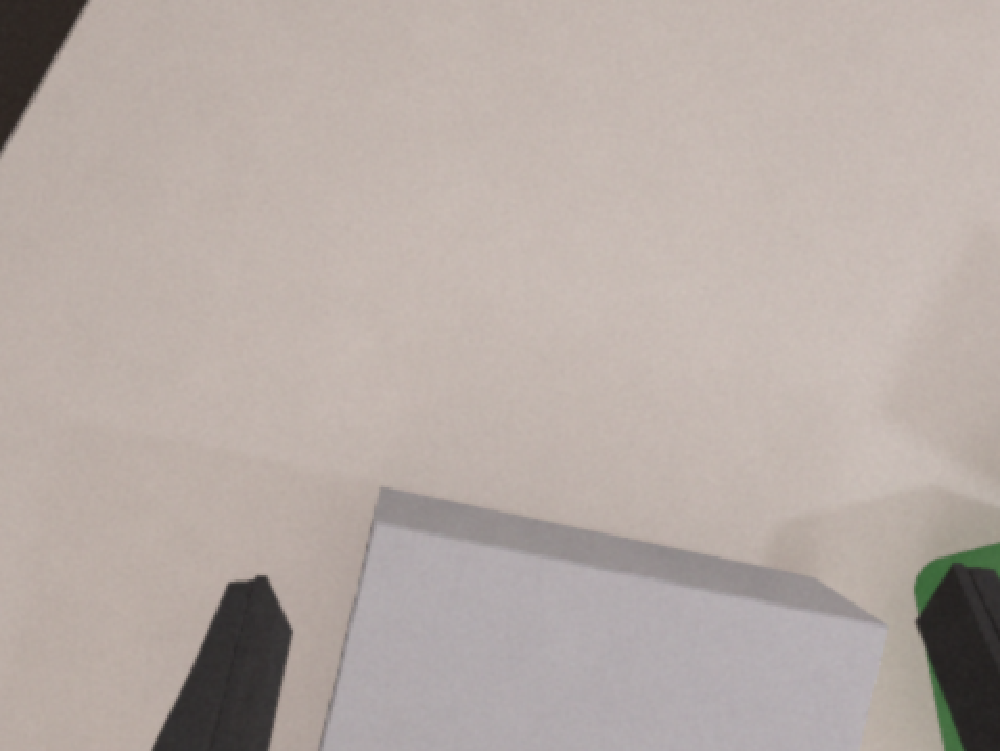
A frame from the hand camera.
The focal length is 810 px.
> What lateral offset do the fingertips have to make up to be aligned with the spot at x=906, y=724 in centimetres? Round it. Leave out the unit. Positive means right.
13
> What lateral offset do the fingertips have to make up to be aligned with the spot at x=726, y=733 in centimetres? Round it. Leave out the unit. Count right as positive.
5
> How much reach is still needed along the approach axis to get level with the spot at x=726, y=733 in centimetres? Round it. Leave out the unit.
3
